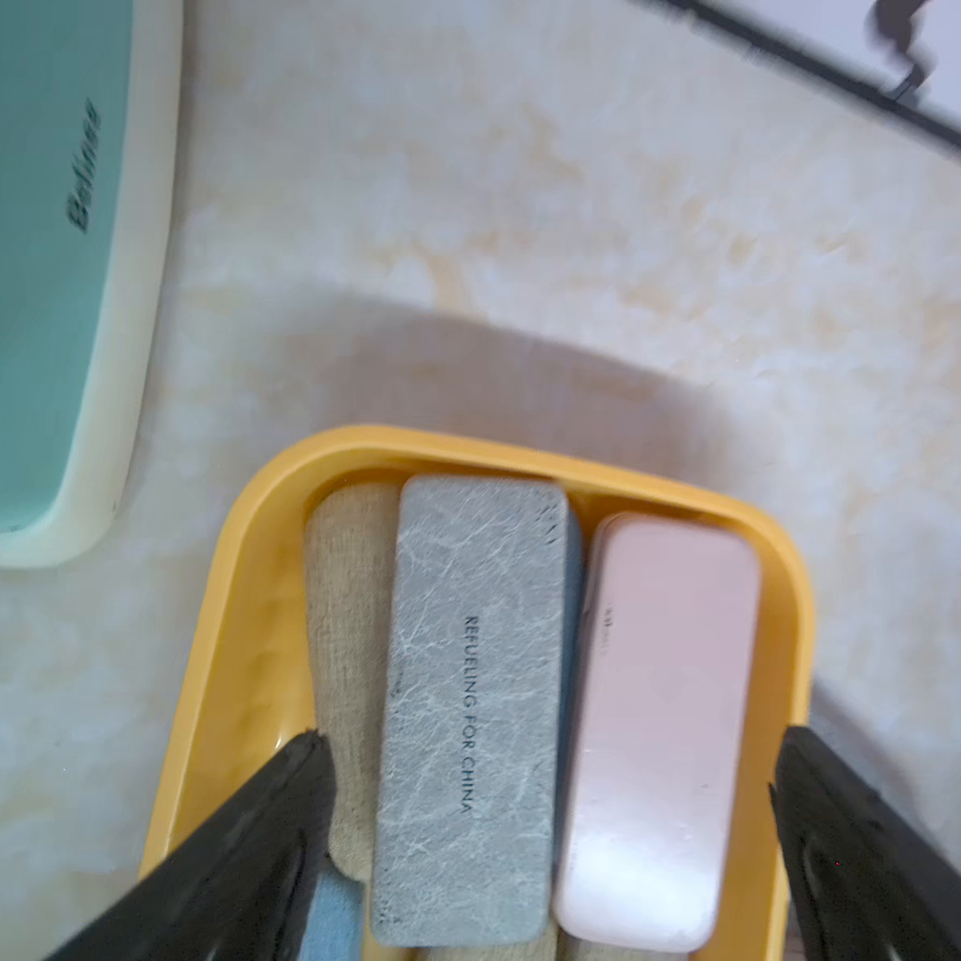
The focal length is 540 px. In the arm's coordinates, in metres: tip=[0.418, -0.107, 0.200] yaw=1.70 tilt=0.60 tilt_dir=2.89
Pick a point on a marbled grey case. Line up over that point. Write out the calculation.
Marbled grey case: pixel (488, 545)
Where the gripper would land: (471, 635)
Offset right in the image: about 0.006 m
Offset up in the image: about 0.030 m
Image right, in the arm's axes = (cos(yaw), sin(yaw)) = (cos(1.70), sin(1.70)) = (-0.129, 0.992)
Image up, in the arm's axes = (-sin(yaw), cos(yaw)) = (-0.992, -0.129)
Move = offset right * image right + offset up * image up = 0.006 * (-0.129, 0.992) + 0.030 * (-0.992, -0.129) = (-0.031, 0.002) m
New position = tip + move = (0.418, -0.107) + (-0.031, 0.002) = (0.387, -0.105) m
Distance to move = sqrt((-0.031)^2 + 0.002^2) = 0.031 m
Lined up to begin with (within 0.02 m)? 0.031 >= 0.02, so no
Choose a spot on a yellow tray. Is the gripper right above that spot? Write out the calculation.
Yellow tray: pixel (248, 702)
Where the gripper would land: (471, 635)
Offset right in the image: about -0.083 m
Offset up in the image: about -0.028 m
Image right, in the arm's axes = (cos(yaw), sin(yaw)) = (cos(1.70), sin(1.70)) = (-0.129, 0.992)
Image up, in the arm's axes = (-sin(yaw), cos(yaw)) = (-0.992, -0.129)
Move = offset right * image right + offset up * image up = -0.083 * (-0.129, 0.992) + (-0.028) * (-0.992, -0.129) = (0.038, -0.079) m
New position = tip + move = (0.418, -0.107) + (0.038, -0.079) = (0.456, -0.186) m
Distance to move = sqrt(0.038^2 + (-0.079)^2) = 0.088 m
Lined up (within 0.02 m)? 0.088 >= 0.02, so no
